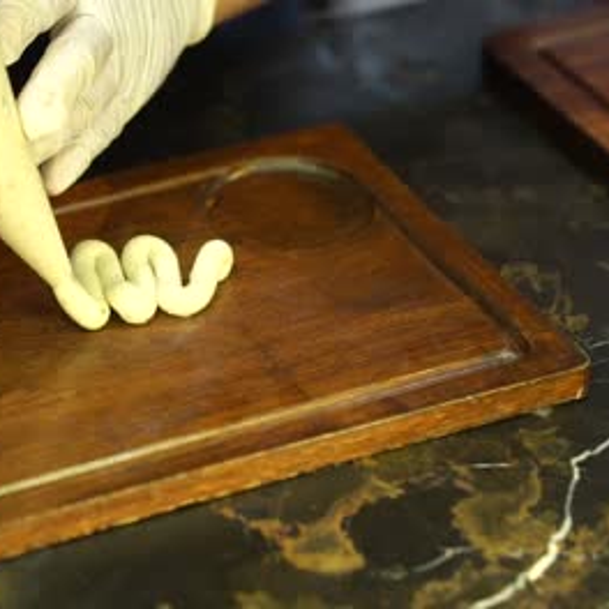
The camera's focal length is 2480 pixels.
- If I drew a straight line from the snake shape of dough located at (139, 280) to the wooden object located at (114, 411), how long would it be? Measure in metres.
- 0.086 metres.
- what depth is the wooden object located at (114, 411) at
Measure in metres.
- 1.085 metres.
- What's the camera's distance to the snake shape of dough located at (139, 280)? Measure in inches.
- 45.1 inches.
